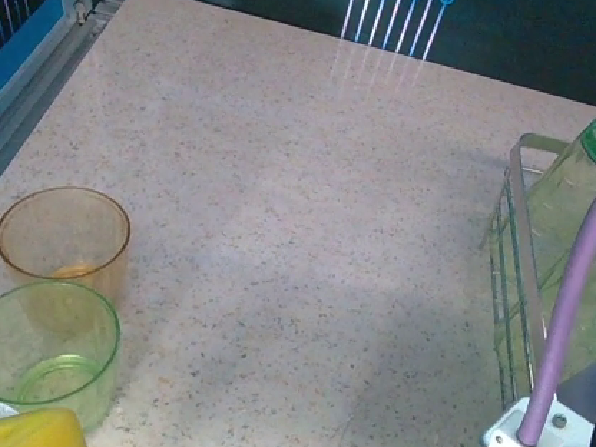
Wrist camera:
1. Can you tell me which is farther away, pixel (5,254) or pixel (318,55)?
I'd go with pixel (318,55).
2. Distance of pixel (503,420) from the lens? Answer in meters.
It's roughly 0.215m from the lens.
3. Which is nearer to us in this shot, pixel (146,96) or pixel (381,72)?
Pixel (146,96) is closest.
